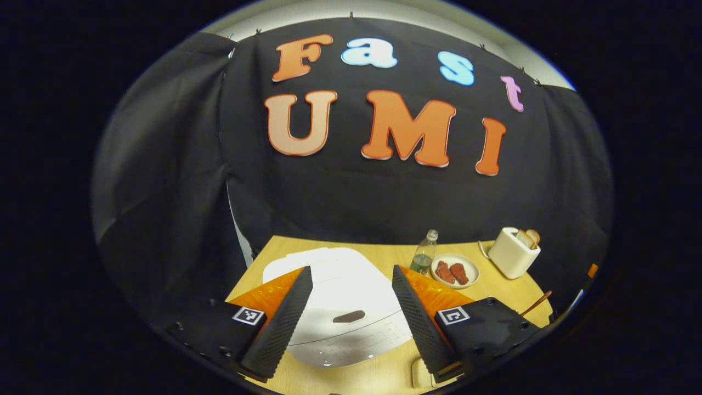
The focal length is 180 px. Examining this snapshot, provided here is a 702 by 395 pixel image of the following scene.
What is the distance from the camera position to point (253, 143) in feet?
2.306

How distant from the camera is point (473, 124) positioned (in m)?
0.545

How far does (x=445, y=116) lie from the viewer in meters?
0.549

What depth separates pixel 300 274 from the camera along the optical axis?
5.10 inches

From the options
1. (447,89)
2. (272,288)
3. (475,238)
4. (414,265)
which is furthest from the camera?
(475,238)

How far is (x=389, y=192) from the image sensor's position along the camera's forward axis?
711mm

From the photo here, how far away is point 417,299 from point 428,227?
0.751 metres

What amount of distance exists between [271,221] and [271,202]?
142 millimetres

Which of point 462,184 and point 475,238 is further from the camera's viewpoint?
point 475,238

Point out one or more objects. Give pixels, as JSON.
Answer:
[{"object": "white rice cooker", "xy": [340, 299]}]

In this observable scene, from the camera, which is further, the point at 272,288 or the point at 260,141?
the point at 260,141

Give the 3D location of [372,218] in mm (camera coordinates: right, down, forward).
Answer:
(100, 90, 769)

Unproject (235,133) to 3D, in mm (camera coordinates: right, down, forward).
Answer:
(-552, -367, 657)

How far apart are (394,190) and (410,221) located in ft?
0.613

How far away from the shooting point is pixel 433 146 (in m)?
0.610

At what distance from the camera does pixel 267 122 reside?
64.6 cm

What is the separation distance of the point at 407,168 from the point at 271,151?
59.0 centimetres

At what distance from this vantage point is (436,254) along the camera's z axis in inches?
24.86
